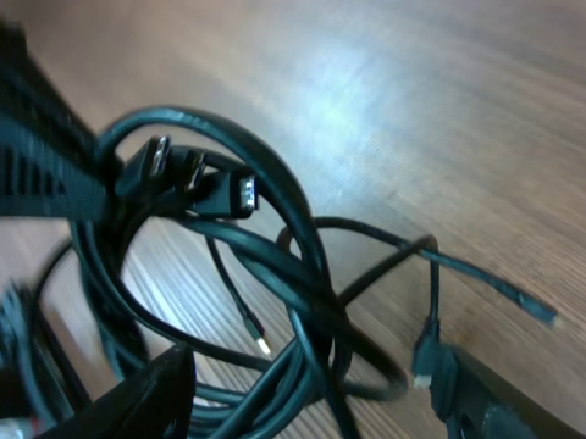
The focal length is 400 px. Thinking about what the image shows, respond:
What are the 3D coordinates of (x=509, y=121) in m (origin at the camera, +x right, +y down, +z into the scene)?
(0.167, -0.076, 0.293)

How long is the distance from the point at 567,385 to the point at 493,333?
52mm

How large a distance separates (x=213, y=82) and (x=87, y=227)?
0.335 m

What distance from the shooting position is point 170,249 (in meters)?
0.425

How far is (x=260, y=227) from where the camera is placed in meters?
0.377

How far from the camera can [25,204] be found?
14.5 centimetres

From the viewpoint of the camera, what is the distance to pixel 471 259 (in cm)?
28.5

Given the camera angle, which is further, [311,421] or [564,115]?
[311,421]

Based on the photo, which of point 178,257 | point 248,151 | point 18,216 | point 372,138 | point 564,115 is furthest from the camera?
point 178,257

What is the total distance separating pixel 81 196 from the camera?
0.144 m

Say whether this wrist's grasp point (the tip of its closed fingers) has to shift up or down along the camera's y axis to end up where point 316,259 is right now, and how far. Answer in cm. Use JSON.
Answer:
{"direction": "up", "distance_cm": 2.2}

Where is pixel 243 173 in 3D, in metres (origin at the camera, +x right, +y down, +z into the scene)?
(-0.016, -0.015, 0.128)

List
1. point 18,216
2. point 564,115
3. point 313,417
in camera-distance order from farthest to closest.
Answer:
point 313,417
point 564,115
point 18,216

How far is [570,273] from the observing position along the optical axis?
0.253m

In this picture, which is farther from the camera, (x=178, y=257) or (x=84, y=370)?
(x=84, y=370)

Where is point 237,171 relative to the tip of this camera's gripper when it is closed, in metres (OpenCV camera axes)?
(-0.024, -0.050, 0.034)

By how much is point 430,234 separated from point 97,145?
239 mm

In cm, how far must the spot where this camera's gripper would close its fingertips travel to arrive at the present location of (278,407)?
4.6

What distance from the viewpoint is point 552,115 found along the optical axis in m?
0.279

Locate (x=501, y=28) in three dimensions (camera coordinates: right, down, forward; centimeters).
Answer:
(17.1, -15.7, 31.1)

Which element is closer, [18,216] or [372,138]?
[18,216]

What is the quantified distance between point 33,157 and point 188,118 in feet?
0.179

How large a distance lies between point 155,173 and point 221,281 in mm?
264

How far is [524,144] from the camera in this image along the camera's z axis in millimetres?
284

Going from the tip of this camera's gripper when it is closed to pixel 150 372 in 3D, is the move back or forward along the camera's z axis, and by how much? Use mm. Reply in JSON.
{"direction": "back", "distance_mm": 18}

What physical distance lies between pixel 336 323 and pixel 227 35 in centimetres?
42.1

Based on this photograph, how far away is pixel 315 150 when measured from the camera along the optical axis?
0.367 meters
